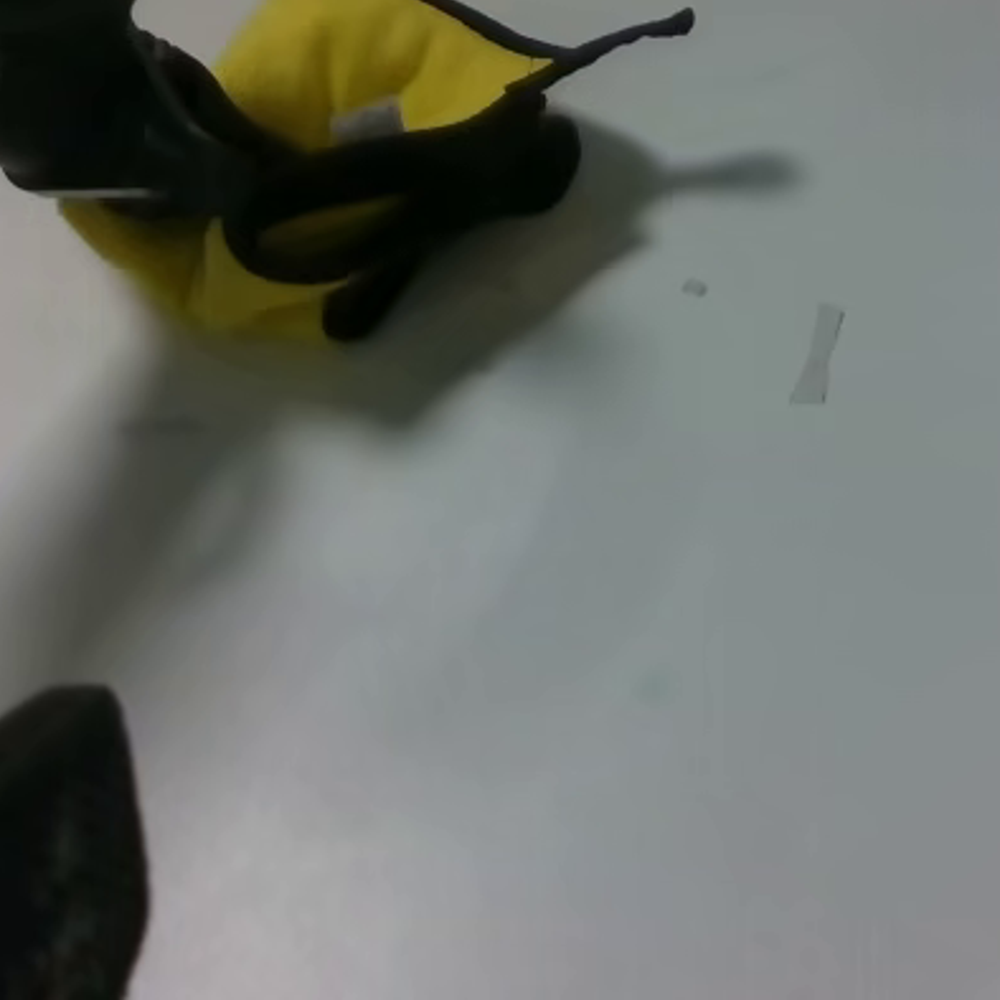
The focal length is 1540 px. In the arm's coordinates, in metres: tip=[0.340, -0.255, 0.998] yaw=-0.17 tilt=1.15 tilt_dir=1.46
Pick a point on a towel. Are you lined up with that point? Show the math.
Towel: at (328, 87)
Going straight down, the gripper lands: below the picture
Error right in the picture ~ -0.123 m
Error up in the picture ~ 0.347 m
Picture right, in the arm's axes = (cos(yaw), sin(yaw)) = (cos(-0.17), sin(-0.17)) = (0.986, -0.169)
Picture up, in the arm's axes = (-sin(yaw), cos(yaw)) = (0.169, 0.986)
Move = error right * picture right + error up * picture up = -0.123 * (0.986, -0.169) + 0.347 * (0.169, 0.986) = (-0.063, 0.363) m
Goal = tip + move = (0.340, -0.255) + (-0.063, 0.363) = (0.277, 0.108) m
Length of the move = sqrt((-0.063)**2 + 0.363**2) = 0.368 m
Lined up (within 0.02 m)? 0.368 >= 0.02, so no
